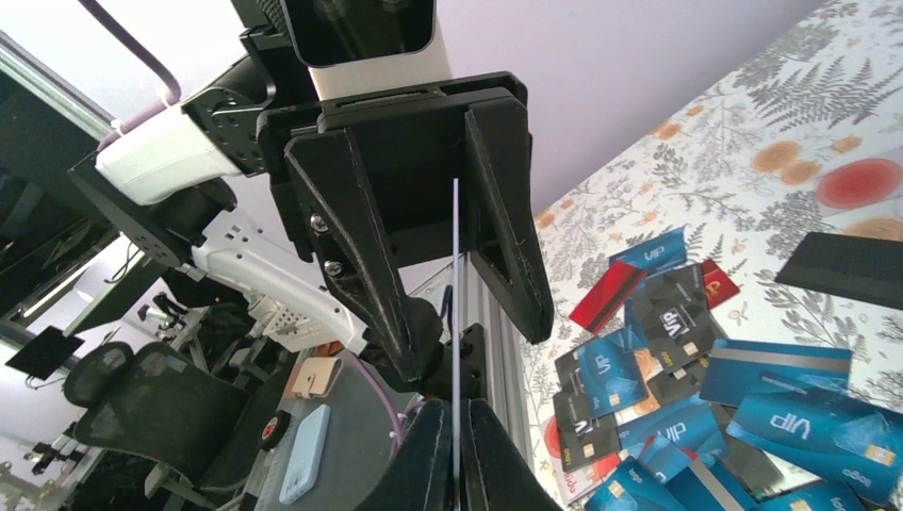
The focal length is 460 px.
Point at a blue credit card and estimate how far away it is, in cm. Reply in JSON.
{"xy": [822, 430], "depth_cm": 27.7}
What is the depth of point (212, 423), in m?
2.110
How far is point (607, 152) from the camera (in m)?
0.697
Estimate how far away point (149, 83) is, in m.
0.662
